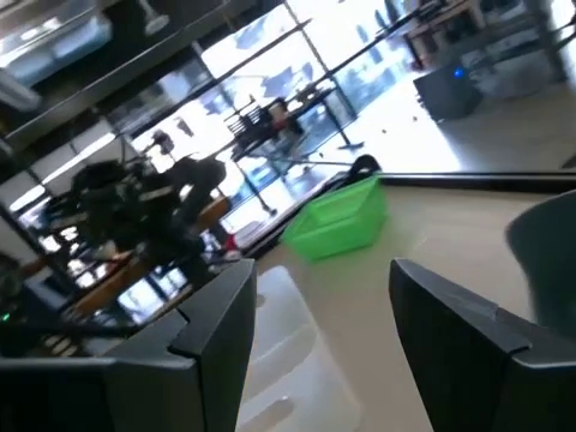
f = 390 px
Q1. Between the point at (105,25) and the point at (475,147), which is at greater depth?
A1. the point at (105,25)

Q2. Could you work out the distance between the point at (239,173) and the point at (478,41), in feet? No need to be exact. Say it as you would aloud.
A2. nine feet

Q3. Range to the point at (498,137), in feet? No need to be exact. Say it as you would aloud.
A3. nine feet

Q4. Quick check: how far is the point at (101,174) from the point at (498,137), in feet? No need to be exact. Say it as you would aloud.
A4. nine feet

Q5. Which is further off, the point at (478,41) or the point at (239,173)?
A5. the point at (239,173)

Q6. Would you say the point at (247,57) is behind the point at (101,174), depth-wise, from the camera's view?
A6. yep

Q7. Judging from the image, how far is the point at (475,147) from the point at (247,57), in feet? No need to be exact. Say it as you would aloud.
A7. nine feet

